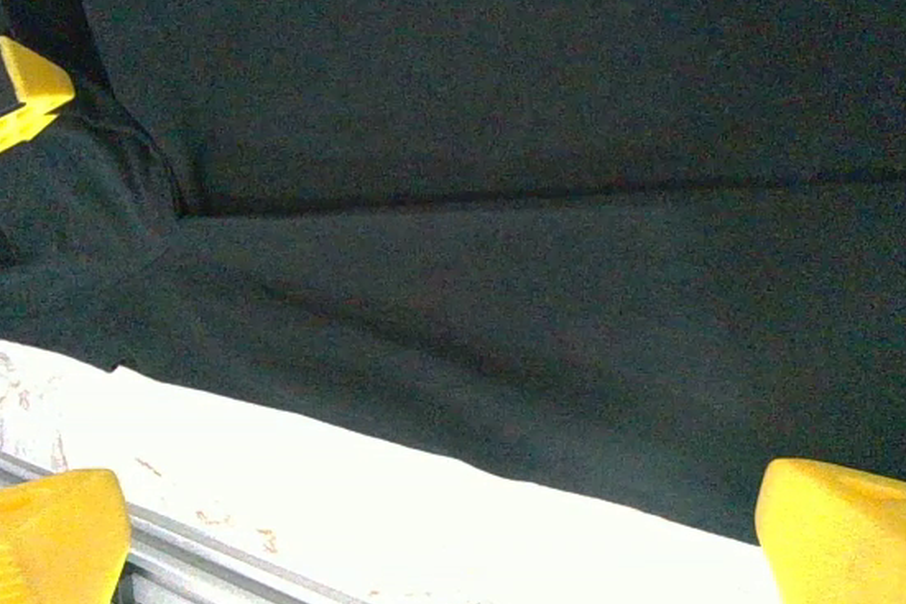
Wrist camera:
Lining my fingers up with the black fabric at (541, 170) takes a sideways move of 3.9 centimeters right.
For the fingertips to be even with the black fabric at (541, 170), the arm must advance 16.2 centimeters.
